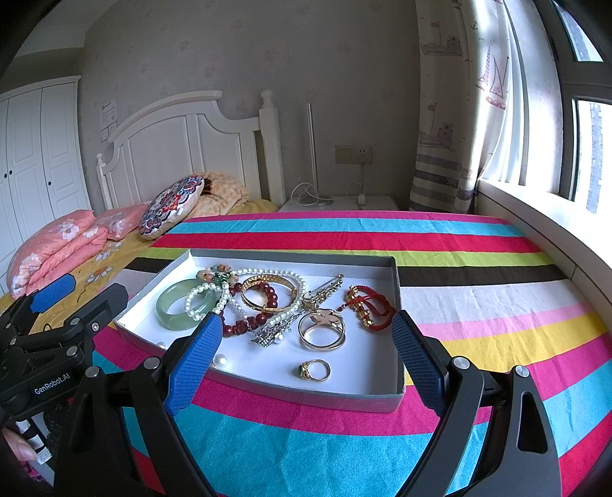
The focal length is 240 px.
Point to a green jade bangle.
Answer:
[168,306]

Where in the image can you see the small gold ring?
(314, 369)

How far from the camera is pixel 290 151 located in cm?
105.6

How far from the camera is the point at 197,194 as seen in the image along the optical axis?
89.0 cm

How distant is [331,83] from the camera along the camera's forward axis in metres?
0.870

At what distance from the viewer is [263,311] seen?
0.226 metres

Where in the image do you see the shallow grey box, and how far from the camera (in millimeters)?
(398, 291), 206 millimeters

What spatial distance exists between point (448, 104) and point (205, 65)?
3.873ft

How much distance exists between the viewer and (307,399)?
138mm

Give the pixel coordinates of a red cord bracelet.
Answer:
(369,304)

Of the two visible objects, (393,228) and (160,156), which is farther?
(160,156)

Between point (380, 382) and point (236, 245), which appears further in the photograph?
point (236, 245)

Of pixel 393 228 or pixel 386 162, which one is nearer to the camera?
pixel 393 228

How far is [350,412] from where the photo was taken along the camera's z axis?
138 millimetres

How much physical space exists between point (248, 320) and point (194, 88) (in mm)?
1336

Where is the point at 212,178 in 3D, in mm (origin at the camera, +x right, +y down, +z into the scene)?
(-475, -373, 1076)

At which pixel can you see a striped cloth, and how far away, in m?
(478, 245), 0.324 m

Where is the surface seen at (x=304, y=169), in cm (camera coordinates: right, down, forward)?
(-1.4, -40.3, 108.9)

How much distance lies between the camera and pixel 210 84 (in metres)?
0.932

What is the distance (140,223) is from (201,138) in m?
0.549

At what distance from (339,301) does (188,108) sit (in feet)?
4.257

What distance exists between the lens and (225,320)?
0.758 ft
